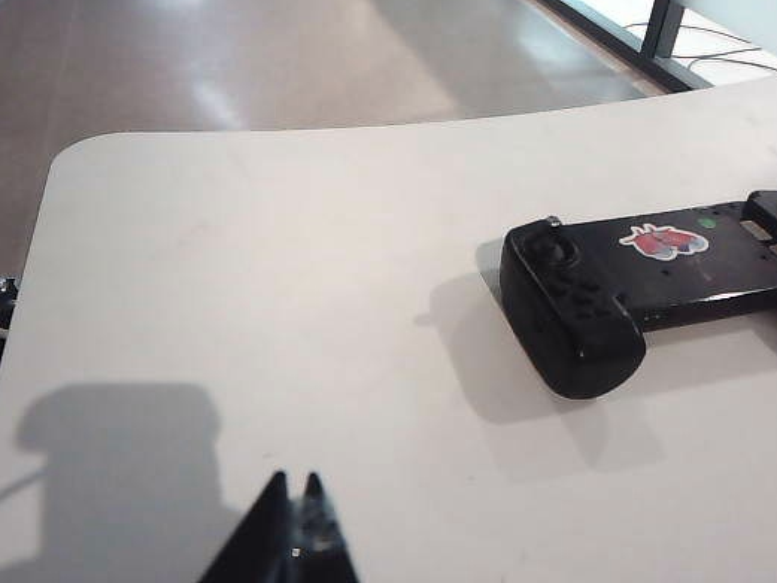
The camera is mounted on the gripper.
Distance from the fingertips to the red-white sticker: 36.6 cm.
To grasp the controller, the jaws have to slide right.
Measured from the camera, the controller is 35.7 cm away.
